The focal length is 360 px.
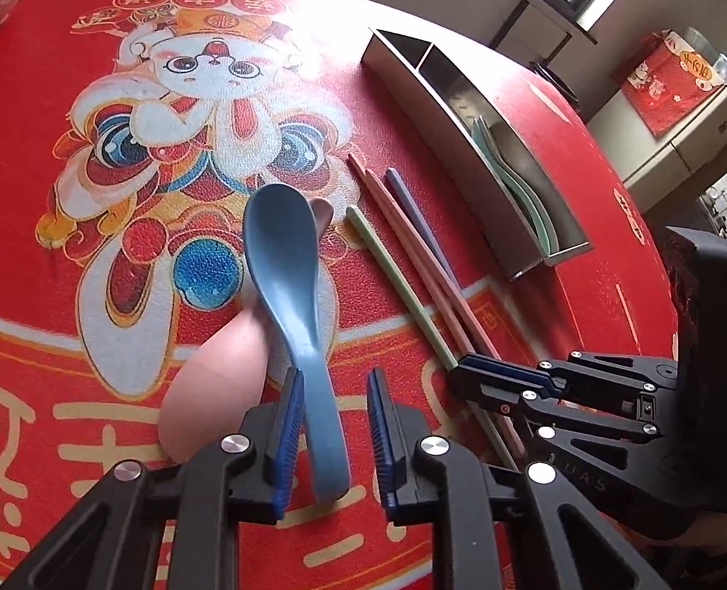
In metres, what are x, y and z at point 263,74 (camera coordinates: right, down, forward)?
(-0.078, -0.179, 0.244)

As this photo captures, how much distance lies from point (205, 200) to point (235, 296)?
59 millimetres

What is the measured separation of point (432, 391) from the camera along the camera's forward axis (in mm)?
185

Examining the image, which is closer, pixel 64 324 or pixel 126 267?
pixel 64 324

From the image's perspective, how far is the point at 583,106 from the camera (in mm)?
1620

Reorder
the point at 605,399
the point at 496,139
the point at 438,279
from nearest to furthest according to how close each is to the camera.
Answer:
the point at 605,399 → the point at 438,279 → the point at 496,139

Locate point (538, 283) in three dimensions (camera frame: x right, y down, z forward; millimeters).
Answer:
(141, -9, 265)

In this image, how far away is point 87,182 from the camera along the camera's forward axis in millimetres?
148

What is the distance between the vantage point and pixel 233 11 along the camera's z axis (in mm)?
280

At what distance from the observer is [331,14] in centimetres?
35.3

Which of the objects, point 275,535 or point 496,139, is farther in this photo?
point 496,139

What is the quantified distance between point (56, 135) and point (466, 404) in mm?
303

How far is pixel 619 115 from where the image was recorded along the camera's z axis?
4.438 ft

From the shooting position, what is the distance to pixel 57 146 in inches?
5.74

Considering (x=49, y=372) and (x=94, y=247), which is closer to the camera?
(x=49, y=372)

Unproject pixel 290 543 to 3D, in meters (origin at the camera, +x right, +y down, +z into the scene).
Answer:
(-0.029, 0.107, 0.125)

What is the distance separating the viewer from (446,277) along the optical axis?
20.7cm

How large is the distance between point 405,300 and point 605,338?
0.228 meters

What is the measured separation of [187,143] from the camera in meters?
0.186

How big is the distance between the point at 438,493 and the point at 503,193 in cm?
21.0

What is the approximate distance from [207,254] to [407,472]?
5.47 inches

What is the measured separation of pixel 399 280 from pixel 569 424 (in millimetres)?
118

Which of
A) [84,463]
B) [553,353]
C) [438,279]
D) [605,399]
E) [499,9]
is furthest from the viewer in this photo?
[499,9]
